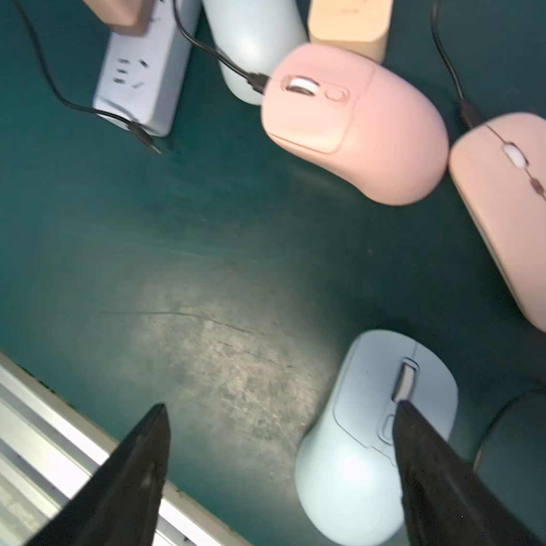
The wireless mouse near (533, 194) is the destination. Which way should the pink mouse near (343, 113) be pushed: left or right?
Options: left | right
right

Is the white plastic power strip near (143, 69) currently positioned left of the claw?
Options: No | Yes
Yes

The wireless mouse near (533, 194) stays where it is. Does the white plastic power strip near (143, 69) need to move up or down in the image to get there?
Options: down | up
down

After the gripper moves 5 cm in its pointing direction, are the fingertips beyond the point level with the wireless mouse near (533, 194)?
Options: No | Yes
No

